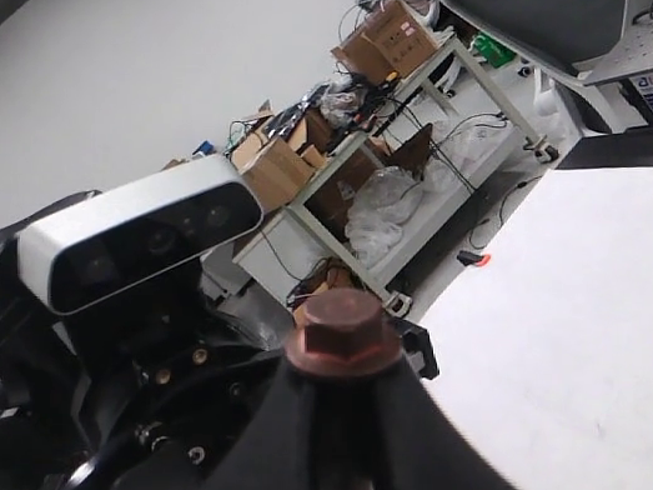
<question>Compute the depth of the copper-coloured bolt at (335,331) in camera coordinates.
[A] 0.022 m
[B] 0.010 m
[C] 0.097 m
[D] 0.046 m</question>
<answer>C</answer>
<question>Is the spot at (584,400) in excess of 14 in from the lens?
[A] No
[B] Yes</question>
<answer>B</answer>
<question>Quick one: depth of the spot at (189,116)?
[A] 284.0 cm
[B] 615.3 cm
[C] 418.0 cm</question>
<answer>C</answer>
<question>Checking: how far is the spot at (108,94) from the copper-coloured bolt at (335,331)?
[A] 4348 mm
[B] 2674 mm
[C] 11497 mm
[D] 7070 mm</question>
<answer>A</answer>
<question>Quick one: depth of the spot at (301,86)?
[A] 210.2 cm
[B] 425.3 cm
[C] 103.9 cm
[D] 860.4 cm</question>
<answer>B</answer>
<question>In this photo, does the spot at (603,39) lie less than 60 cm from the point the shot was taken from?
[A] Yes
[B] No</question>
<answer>B</answer>
